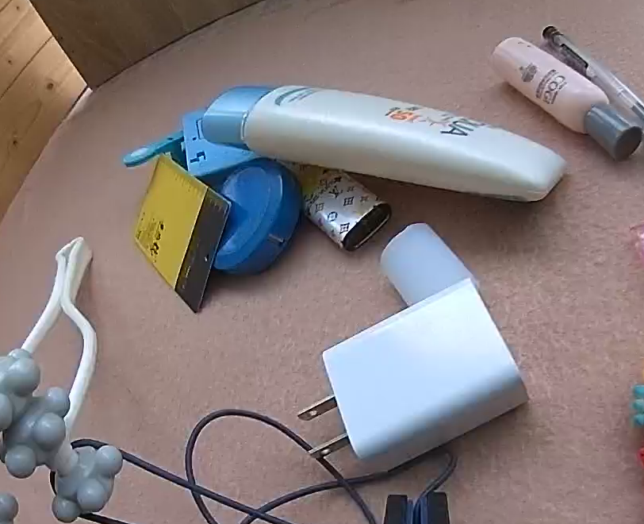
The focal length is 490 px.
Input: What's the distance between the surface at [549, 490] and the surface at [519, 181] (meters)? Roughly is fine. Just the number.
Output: 0.09
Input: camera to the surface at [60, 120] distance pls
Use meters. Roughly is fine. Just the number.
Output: 0.54
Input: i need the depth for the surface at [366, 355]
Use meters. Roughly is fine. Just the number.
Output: 0.13
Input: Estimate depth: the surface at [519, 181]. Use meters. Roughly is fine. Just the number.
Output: 0.14
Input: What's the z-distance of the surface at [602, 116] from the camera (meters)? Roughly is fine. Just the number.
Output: 0.14
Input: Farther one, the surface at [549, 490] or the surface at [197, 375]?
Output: surface at [197, 375]
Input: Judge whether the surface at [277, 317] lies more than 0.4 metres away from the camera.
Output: no
